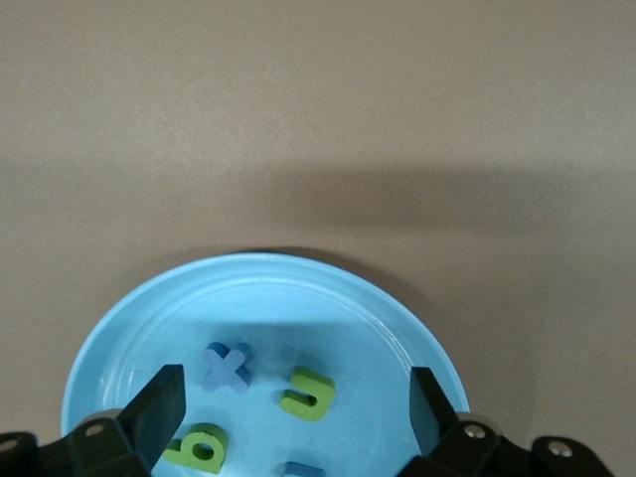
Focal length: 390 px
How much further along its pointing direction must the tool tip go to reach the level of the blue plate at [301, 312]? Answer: about 3 cm
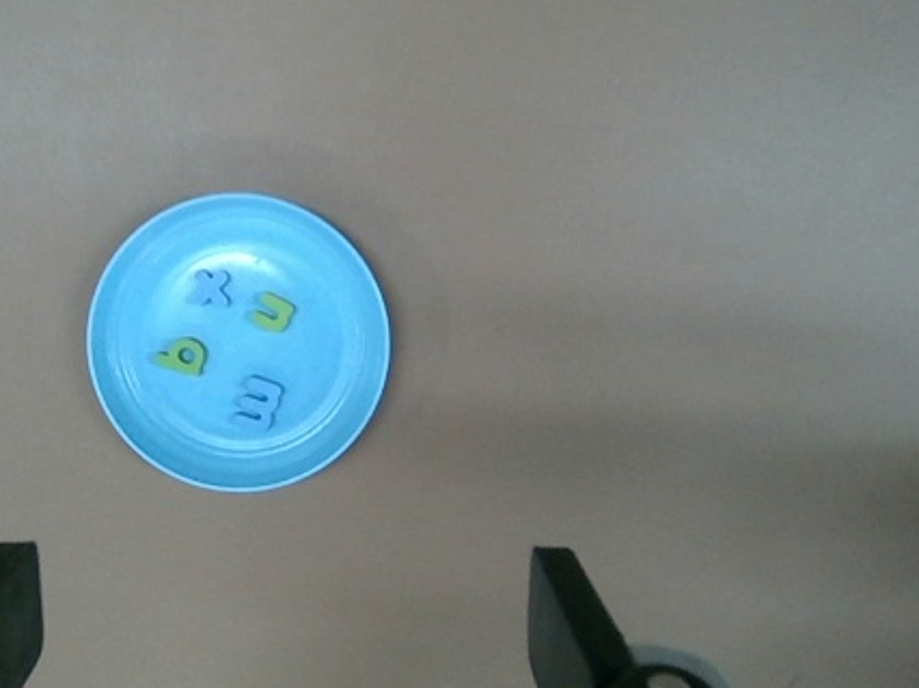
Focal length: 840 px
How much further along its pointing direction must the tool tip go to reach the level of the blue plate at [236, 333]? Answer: about 41 cm
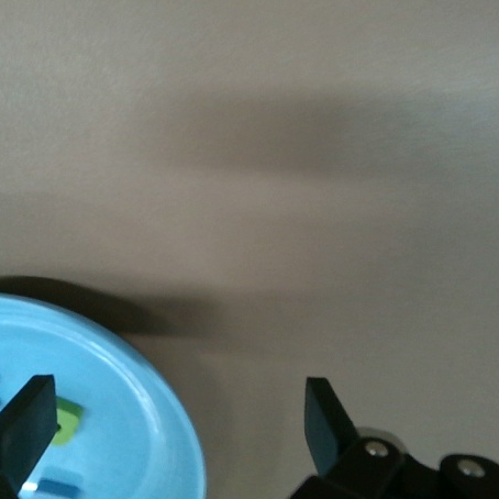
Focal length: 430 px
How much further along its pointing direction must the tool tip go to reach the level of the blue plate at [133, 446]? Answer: about 6 cm
